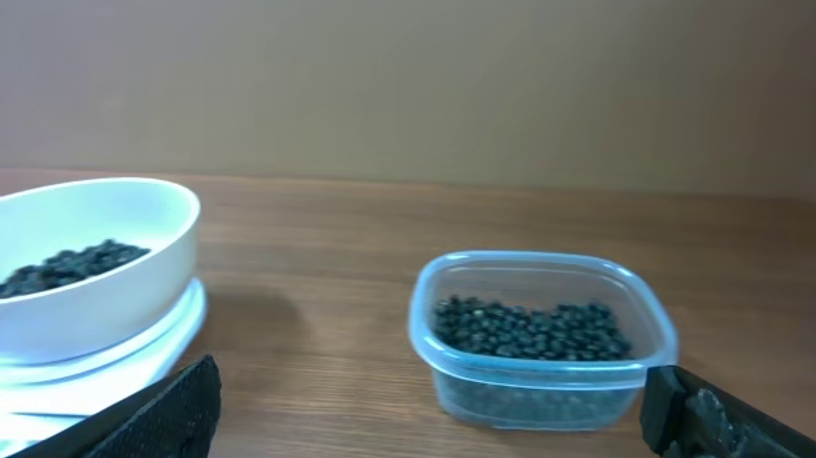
[request] Determine the left-right offset of the bowl near <503, 393> from the fingertips. Tell me briefly.
[reply] Roughly 0.037 m to the right.
[request] in the cam frame, jaws up or down toward the bowl near <503, 393>
Tell me briefly.
[reply] Camera frame says down.
[request] Along the approach direction, how far must the gripper still advance to reach the scale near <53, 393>? Tell me briefly.
[reply] Around 0.131 m to go.
[request] Quick one: is the scale leftward of the tool tip? Answer yes or no.
[reply] Yes
